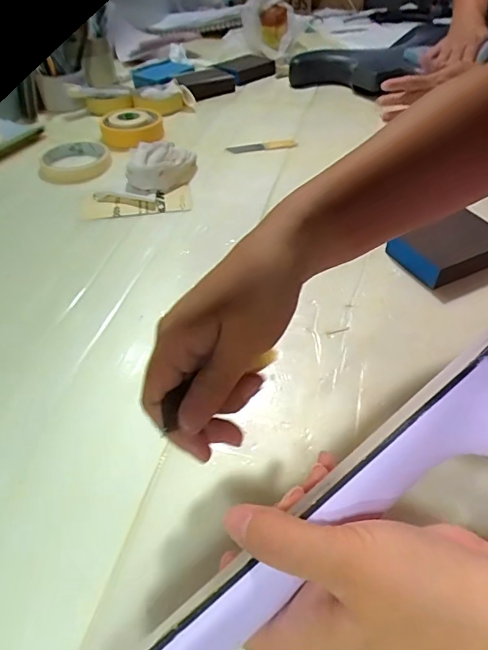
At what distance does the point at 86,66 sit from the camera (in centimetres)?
74.3

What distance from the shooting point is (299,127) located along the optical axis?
0.717 metres

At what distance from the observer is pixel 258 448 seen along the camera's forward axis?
31.3 cm

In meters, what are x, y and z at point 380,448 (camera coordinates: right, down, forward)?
(0.064, 0.058, 0.214)

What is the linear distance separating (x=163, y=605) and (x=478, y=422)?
7.47 inches

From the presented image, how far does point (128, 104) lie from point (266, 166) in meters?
0.292

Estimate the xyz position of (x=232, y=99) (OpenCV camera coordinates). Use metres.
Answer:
(-0.020, -0.375, 0.764)

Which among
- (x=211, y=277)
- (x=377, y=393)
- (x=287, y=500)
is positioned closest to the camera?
(x=287, y=500)

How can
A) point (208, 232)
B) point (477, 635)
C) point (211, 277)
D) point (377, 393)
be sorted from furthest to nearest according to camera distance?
1. point (208, 232)
2. point (377, 393)
3. point (211, 277)
4. point (477, 635)

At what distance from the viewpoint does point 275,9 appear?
2.637 ft

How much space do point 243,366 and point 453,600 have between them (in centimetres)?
13.0

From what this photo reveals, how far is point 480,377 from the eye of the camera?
0.232m

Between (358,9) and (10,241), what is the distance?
38.54 inches

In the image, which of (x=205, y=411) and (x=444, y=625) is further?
(x=205, y=411)

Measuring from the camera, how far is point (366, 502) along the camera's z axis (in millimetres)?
205

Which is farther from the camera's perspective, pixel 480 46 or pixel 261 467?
pixel 480 46

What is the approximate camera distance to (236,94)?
77.4cm

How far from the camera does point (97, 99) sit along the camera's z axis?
0.735 meters

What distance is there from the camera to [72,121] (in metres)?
0.720

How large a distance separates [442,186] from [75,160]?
51.4cm

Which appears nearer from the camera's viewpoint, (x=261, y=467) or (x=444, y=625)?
(x=444, y=625)

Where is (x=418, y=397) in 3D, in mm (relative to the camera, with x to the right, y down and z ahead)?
(86, 36, 226)

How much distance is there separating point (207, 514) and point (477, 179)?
10.79 inches
